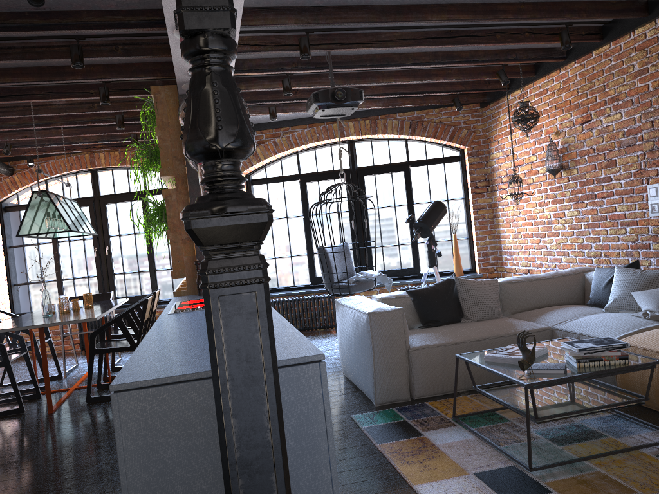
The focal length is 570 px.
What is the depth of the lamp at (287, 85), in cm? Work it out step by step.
Opposite edges: (286, 74), (290, 96)
Actual span ≈ 20.7 cm
Apparent span = sqrt((290 - 286)^2 + (96 - 74)^2) = 22 px
Depth = focal length * actual span / apparent span = 570 * 20.7 / 22 = 536.3 cm
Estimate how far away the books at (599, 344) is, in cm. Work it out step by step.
Opposite edges: (561, 347), (627, 342)
Actual span ≈ 33.9 cm
Apparent span = sqrt((627 - 561)^2 + (347 - 342)^2) = 66 px
Depth = focal length * actual span / apparent span = 570 * 33.9 / 66 = 292.8 cm
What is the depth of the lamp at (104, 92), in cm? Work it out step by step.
Opposite edges: (103, 82), (105, 105)
Actual span ≈ 20.0 cm
Apparent span = sqrt((105 - 103)^2 + (105 - 82)^2) = 23 px
Depth = focal length * actual span / apparent span = 570 * 20.0 / 23 = 495.7 cm
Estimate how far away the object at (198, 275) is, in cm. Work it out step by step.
Opposite edges: (197, 259), (199, 295)
Actual span ≈ 27.3 cm
Apparent span = sqrt((199 - 197)^2 + (295 - 259)^2) = 36 px
Depth = focal length * actual span / apparent span = 570 * 27.3 / 36 = 432.2 cm
